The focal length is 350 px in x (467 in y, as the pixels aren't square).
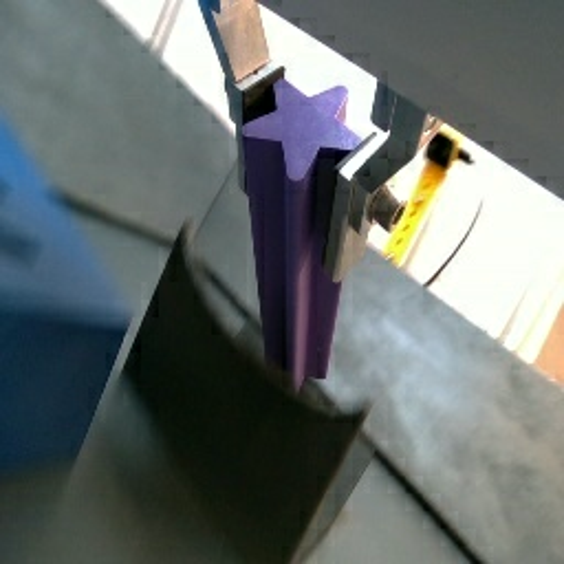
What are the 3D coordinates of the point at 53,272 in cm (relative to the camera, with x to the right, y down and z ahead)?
(-7.7, -0.3, 11.9)

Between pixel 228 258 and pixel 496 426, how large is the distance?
34.9 cm

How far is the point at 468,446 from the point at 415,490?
69mm

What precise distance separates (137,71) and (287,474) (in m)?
0.44

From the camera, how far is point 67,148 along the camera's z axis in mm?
344

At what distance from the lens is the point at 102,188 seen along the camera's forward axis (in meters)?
0.37

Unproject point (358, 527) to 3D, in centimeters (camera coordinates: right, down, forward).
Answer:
(5.4, 11.9, 22.3)

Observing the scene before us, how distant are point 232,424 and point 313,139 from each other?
99mm

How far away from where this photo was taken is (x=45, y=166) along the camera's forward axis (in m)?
0.32

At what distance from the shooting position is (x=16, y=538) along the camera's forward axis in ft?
0.34

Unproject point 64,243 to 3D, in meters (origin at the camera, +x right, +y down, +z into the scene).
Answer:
(-0.086, -0.013, 0.141)

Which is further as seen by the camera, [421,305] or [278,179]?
[421,305]

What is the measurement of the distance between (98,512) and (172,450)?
0.162 ft

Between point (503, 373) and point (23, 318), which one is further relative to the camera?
point (503, 373)

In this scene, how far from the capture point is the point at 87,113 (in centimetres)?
36.9

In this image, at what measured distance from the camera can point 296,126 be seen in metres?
0.12

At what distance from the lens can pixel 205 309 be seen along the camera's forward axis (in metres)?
0.17

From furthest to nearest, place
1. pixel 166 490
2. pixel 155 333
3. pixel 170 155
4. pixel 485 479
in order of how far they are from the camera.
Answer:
pixel 170 155 > pixel 485 479 > pixel 155 333 > pixel 166 490

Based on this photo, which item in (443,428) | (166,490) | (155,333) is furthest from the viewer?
(443,428)

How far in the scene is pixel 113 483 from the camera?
0.450 feet

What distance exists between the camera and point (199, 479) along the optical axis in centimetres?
16.3

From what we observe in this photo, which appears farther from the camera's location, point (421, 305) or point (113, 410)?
point (421, 305)

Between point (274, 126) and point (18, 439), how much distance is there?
0.388ft
